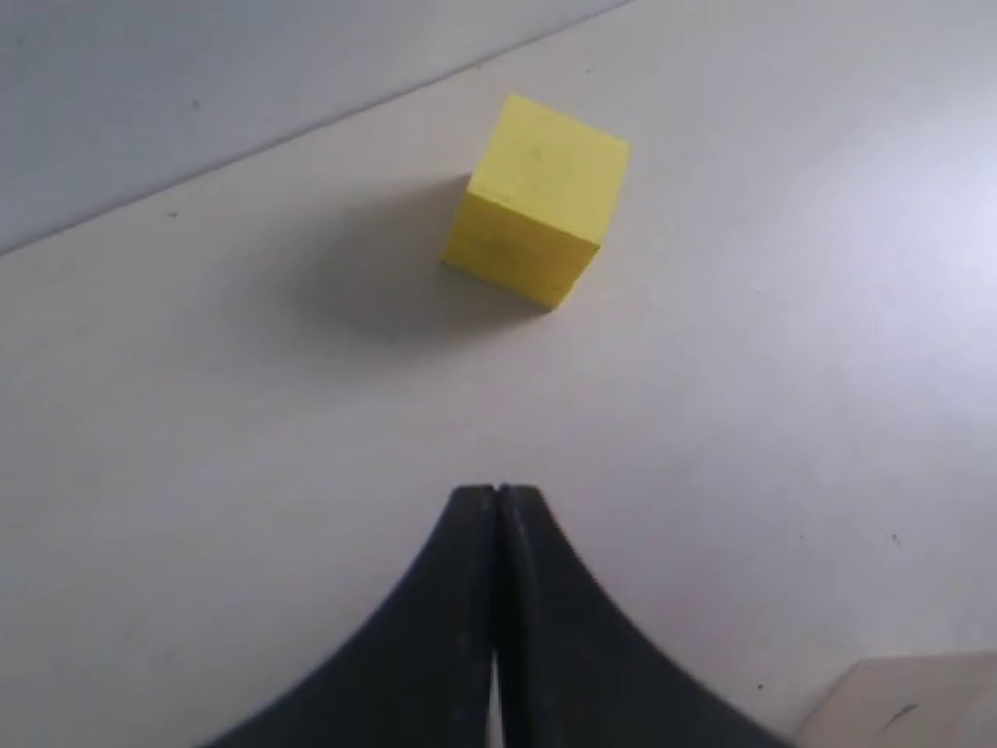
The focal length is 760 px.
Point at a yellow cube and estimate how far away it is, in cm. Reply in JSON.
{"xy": [535, 214], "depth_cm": 30.1}
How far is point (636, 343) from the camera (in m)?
0.368
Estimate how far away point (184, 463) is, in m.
0.292
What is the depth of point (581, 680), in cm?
6.8
